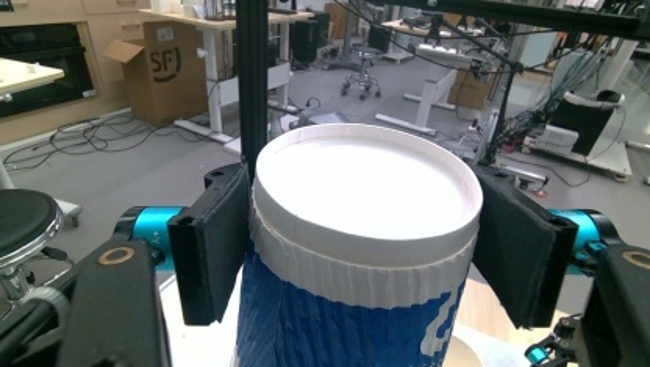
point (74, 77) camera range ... 210 cm
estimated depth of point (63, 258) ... 90 cm
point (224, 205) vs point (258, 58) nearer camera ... point (224, 205)
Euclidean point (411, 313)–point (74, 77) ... 268 cm
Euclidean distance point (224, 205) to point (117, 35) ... 272 cm
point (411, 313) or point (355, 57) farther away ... point (355, 57)
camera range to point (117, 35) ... 222 cm
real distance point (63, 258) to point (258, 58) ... 82 cm
